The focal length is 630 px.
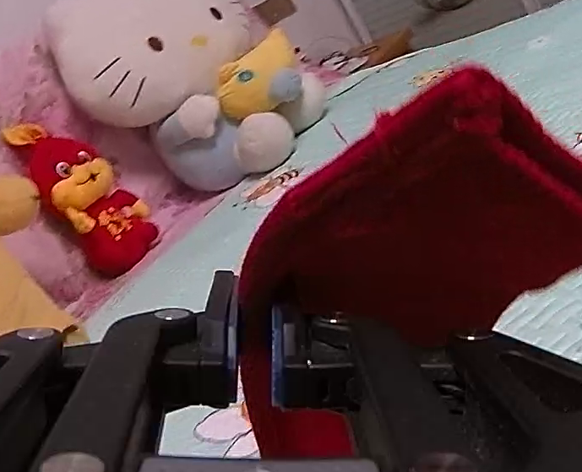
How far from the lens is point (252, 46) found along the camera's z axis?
1.375 metres

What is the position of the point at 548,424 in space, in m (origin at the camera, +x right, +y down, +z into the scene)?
(0.029, 0.022, 0.066)

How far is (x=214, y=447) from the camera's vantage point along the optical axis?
1.895 feet

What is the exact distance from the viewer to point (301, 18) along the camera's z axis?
7.391 ft

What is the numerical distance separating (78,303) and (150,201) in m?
0.317

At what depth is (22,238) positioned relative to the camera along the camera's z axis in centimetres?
118.6

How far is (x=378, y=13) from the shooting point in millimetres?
2392

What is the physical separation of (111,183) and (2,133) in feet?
0.875

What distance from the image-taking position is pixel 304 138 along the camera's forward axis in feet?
4.411

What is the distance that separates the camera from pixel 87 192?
1178 millimetres

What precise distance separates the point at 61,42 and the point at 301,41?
3.860 feet

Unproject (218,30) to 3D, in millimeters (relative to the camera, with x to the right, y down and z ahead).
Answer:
(-159, -449, 1331)

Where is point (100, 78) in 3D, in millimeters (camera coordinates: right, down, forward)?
(-387, -315, 1216)

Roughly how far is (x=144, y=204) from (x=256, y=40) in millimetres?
456

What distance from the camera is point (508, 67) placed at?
1050 mm

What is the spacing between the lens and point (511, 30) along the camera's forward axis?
4.017 feet

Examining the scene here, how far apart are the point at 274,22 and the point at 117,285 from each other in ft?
4.348

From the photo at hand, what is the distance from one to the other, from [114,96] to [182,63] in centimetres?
16.0
